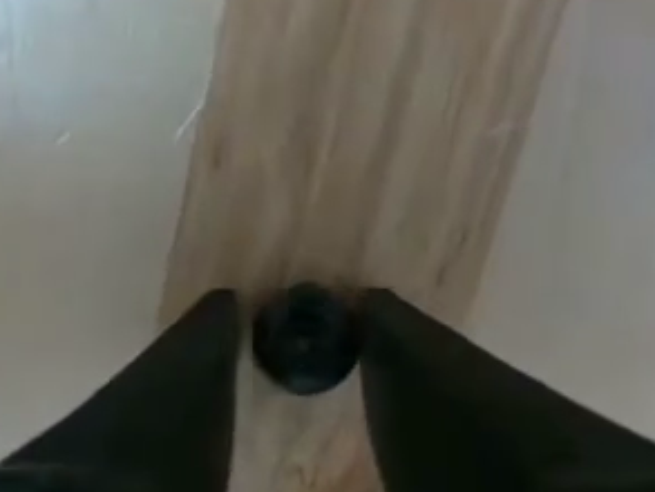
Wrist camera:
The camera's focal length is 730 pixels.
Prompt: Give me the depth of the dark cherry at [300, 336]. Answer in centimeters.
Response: In camera coordinates, the dark cherry at [300, 336] has a depth of 10.0 cm.

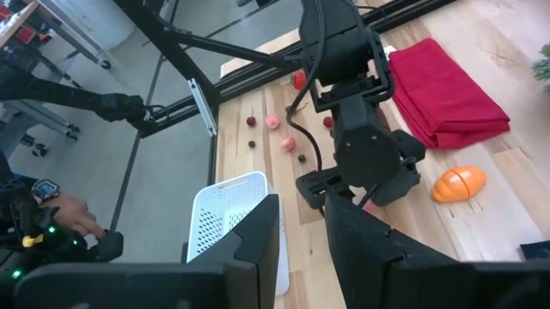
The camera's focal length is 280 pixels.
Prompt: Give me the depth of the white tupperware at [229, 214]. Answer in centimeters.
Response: In camera coordinates, the white tupperware at [229, 214] has a depth of 56.2 cm.

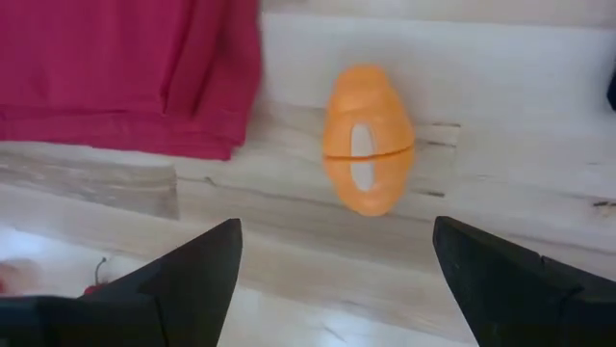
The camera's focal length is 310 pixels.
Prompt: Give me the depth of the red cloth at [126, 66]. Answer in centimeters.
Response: In camera coordinates, the red cloth at [126, 66] has a depth of 17.7 cm.

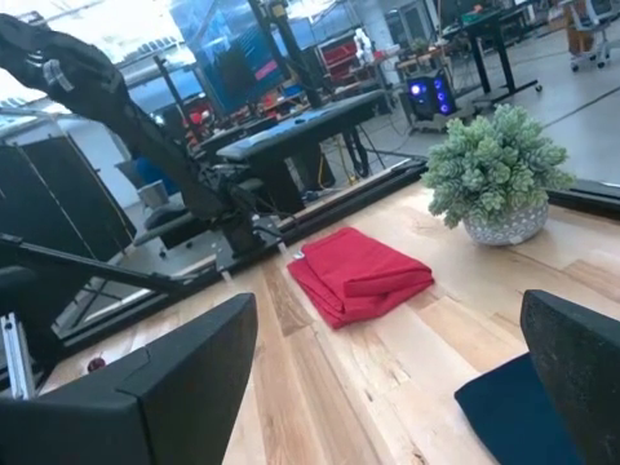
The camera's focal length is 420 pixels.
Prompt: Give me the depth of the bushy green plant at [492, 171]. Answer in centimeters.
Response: In camera coordinates, the bushy green plant at [492, 171] has a depth of 38.6 cm.

